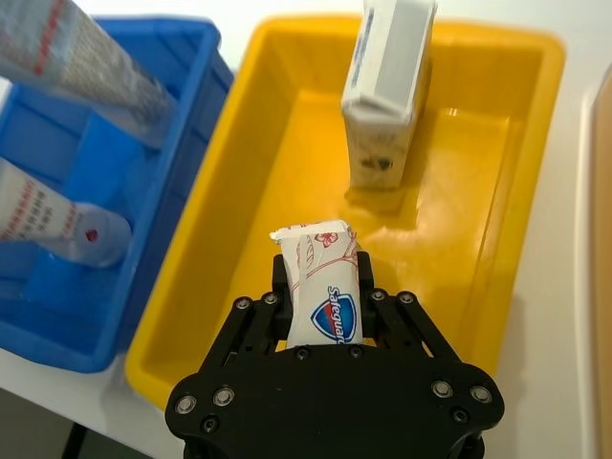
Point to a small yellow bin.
x=196, y=276
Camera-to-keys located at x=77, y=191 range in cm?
Not in frame
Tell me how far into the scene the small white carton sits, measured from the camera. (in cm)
16.6 cm
